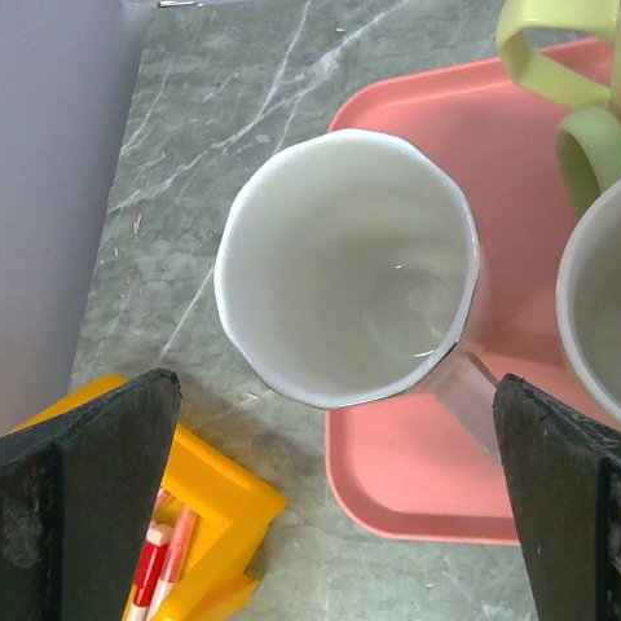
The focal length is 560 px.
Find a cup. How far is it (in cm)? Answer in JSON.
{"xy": [351, 272], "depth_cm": 24.7}
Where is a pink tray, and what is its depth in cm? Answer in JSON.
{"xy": [415, 484], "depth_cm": 25.8}
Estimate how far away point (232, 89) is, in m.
0.330
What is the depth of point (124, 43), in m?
0.374
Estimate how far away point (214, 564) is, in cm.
22.4
